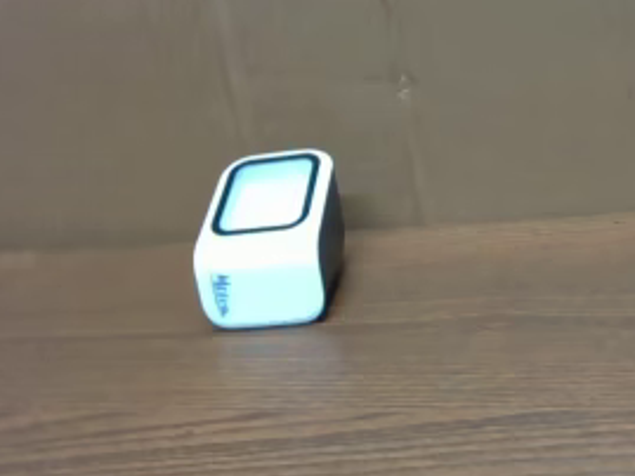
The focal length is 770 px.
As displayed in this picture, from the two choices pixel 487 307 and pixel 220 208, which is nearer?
pixel 487 307

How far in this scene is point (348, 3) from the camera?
0.611 metres

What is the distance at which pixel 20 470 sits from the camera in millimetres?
459

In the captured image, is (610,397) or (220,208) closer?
(610,397)

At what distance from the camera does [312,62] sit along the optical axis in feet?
2.106

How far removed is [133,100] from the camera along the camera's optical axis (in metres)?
0.716

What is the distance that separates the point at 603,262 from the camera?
1.725ft

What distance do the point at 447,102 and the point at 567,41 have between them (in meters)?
0.107

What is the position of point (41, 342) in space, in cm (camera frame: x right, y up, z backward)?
(-20.2, -7.9, -60.5)

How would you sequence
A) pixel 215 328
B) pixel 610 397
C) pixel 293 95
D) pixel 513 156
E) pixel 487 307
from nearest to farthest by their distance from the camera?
pixel 610 397
pixel 487 307
pixel 215 328
pixel 513 156
pixel 293 95

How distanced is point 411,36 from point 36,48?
34.6 centimetres

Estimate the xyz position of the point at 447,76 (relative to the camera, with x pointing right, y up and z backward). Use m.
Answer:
(0.105, 0.129, -0.606)

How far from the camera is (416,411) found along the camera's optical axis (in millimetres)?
420

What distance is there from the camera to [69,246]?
814 mm

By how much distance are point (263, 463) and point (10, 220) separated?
517 millimetres

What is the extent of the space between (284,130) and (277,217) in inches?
5.97

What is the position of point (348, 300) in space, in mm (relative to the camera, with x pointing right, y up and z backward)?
(24, -45, -559)

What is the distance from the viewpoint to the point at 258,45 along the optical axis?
653mm

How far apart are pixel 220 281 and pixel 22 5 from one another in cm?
34.5

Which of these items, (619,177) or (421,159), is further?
(421,159)

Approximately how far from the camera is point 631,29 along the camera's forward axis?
1.781 ft

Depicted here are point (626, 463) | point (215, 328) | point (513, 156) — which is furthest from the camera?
point (513, 156)

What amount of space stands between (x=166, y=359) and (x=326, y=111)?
0.248 m
